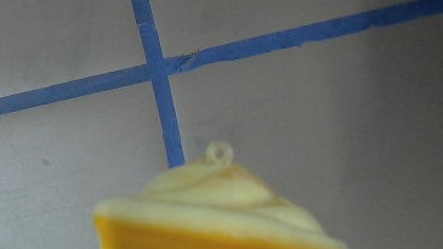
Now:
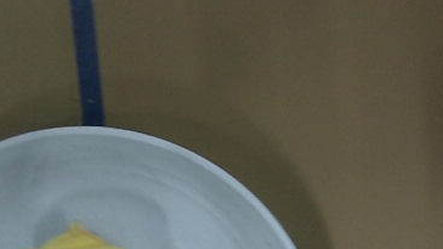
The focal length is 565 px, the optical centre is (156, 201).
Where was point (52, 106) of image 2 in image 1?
out of view
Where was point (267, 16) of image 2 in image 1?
out of view
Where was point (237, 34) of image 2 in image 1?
out of view
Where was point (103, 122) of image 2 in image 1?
out of view
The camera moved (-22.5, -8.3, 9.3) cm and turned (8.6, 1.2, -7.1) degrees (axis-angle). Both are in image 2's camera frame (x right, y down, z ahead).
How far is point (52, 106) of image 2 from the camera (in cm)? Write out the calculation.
In image 1: out of view, so can't triangulate
Depth by eye ≈ 25.5 cm
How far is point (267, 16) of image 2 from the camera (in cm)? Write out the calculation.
In image 1: out of view, so can't triangulate
Depth by eye ≈ 23.8 cm
